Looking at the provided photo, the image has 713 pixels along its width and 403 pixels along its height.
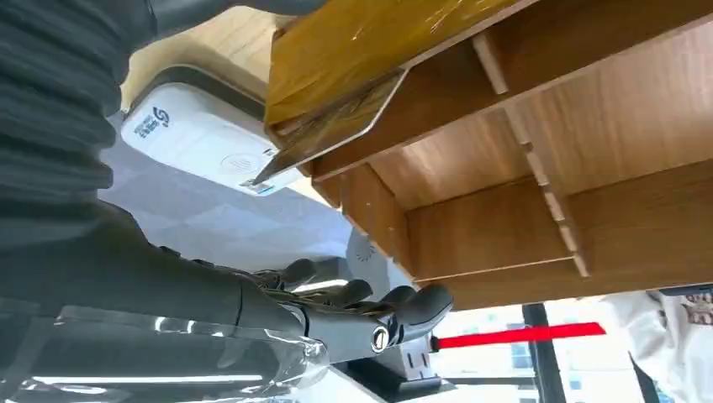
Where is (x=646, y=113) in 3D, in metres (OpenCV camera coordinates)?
(0.140, -0.044, 0.174)

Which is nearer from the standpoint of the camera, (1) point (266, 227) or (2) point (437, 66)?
(2) point (437, 66)

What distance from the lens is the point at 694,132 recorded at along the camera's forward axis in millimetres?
178

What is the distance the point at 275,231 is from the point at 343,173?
8.421 ft

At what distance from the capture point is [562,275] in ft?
0.685

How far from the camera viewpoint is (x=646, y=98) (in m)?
0.168

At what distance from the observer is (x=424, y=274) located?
0.233m

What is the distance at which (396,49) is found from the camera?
132 millimetres

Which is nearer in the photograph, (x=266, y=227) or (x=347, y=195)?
(x=347, y=195)

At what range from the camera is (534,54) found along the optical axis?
5.07 inches

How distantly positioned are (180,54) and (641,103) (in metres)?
0.246

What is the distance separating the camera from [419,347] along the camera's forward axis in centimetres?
134.0

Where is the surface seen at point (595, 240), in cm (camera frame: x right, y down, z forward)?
(13.4, 2.1, 20.3)

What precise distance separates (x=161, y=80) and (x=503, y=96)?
188 millimetres

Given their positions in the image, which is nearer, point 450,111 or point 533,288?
point 450,111

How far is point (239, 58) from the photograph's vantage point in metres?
0.219

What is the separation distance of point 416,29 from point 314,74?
0.051 meters
